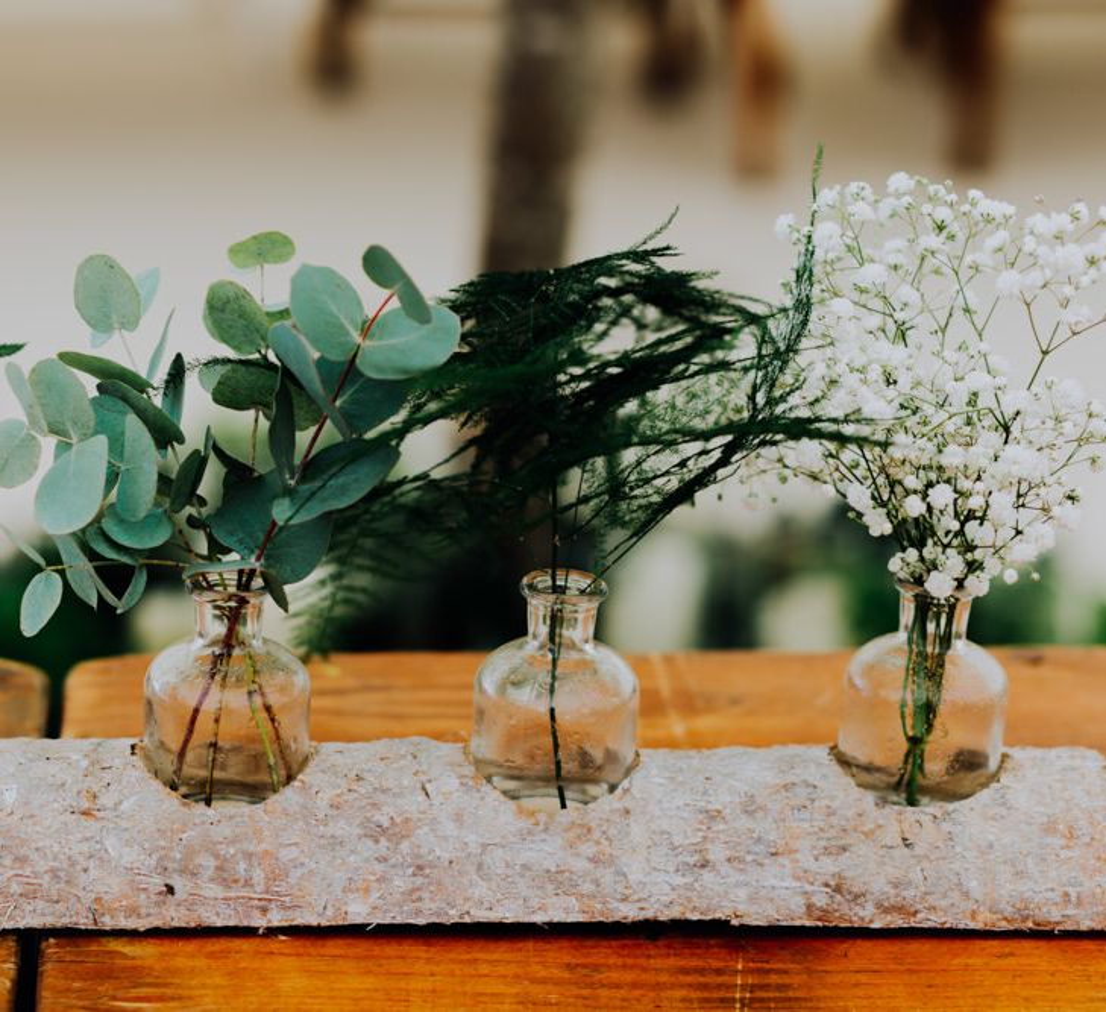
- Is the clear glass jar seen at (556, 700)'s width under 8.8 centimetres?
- Yes.
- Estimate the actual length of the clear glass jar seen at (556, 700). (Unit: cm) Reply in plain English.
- Somewhere around 8.8 centimetres.
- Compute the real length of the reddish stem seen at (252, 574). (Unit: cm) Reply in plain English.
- 19.7 centimetres.
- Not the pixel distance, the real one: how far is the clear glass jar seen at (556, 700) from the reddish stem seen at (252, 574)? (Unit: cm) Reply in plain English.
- They're about 12.0 centimetres apart.
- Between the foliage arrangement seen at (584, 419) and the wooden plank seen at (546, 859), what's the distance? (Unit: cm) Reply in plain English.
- Close to 16.1 centimetres.
